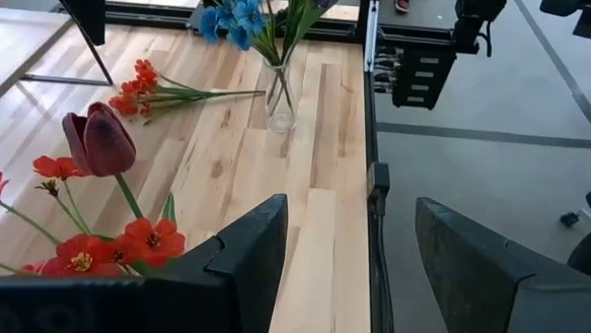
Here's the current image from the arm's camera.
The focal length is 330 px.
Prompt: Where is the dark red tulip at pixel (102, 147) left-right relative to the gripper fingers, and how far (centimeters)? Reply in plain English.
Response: To be in line with the dark red tulip at pixel (102, 147), the fingertips should slide 15.1 cm left.

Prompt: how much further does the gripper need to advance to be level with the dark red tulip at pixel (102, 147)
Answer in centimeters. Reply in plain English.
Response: Along the tool axis, the dark red tulip at pixel (102, 147) sits beyond the tool tip by 9.7 cm.

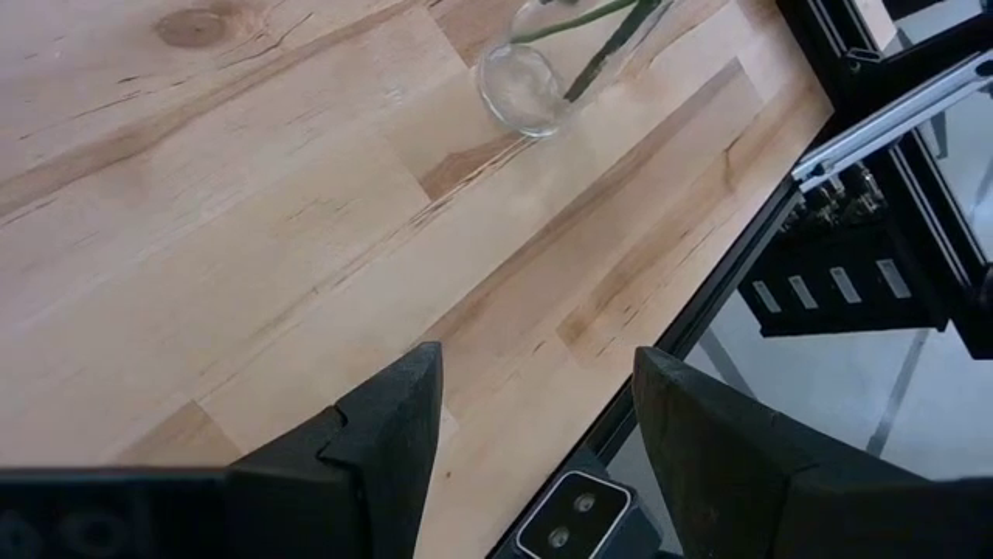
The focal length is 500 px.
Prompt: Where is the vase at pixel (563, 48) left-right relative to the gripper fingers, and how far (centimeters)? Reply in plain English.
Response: To be in line with the vase at pixel (563, 48), the fingertips should slide 2.1 cm right.

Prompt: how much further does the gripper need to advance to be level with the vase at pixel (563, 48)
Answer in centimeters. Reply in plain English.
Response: Along the tool axis, the vase at pixel (563, 48) sits beyond the tool tip by 17.5 cm.

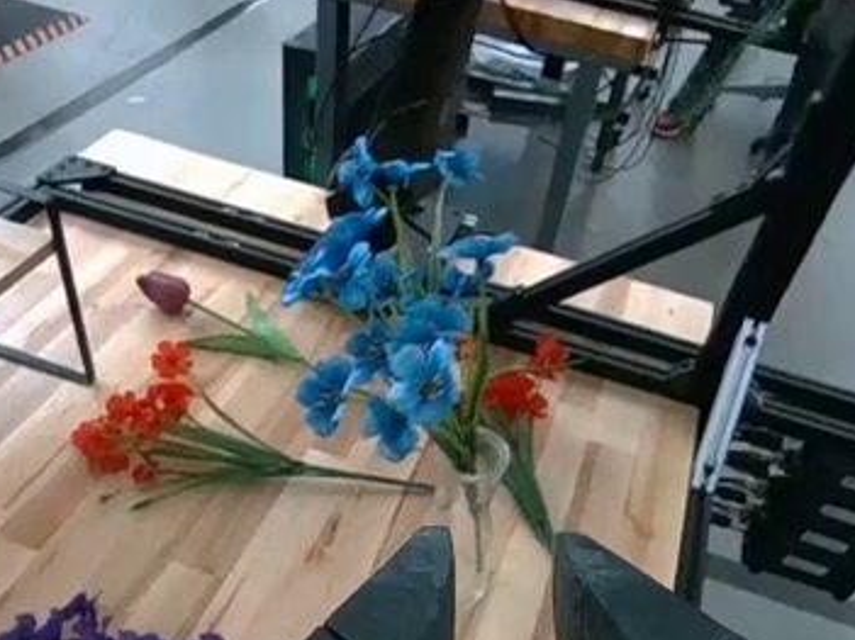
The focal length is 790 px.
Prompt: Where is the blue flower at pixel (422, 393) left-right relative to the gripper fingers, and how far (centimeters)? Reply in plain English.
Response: To be in line with the blue flower at pixel (422, 393), the fingertips should slide 1.9 cm left.

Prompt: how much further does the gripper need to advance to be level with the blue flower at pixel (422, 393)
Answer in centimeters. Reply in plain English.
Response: Along the tool axis, the blue flower at pixel (422, 393) sits beyond the tool tip by 21.4 cm.

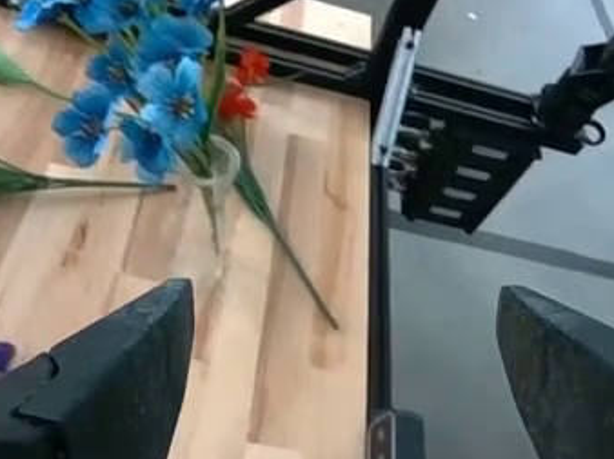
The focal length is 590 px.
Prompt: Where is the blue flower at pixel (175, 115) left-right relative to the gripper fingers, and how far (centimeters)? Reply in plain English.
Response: To be in line with the blue flower at pixel (175, 115), the fingertips should slide 6.3 cm left.

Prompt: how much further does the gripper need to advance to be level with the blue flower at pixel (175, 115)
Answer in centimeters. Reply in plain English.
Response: Along the tool axis, the blue flower at pixel (175, 115) sits beyond the tool tip by 14.7 cm.

